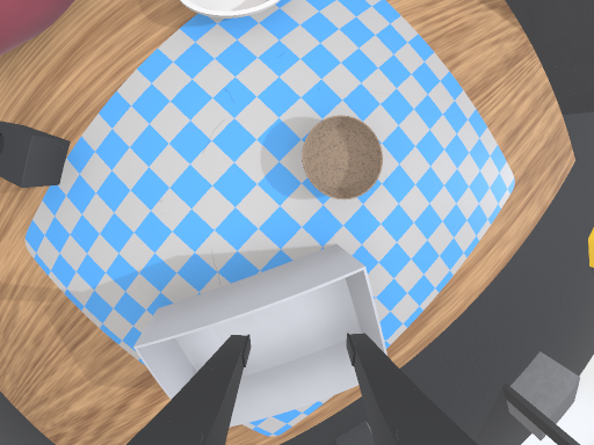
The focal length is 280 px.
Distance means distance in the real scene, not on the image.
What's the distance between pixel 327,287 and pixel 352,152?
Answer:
97 mm.
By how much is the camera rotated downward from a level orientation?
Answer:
77°.
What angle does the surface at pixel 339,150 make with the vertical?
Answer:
90°.
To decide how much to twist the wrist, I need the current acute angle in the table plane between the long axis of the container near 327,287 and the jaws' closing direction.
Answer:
18°.
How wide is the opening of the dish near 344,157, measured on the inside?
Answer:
52 mm.
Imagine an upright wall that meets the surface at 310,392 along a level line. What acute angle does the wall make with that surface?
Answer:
0°.
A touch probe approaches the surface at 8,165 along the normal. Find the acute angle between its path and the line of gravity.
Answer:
0°.
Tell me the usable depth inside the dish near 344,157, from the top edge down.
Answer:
10 mm.
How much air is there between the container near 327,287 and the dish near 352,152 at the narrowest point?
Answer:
32 mm.
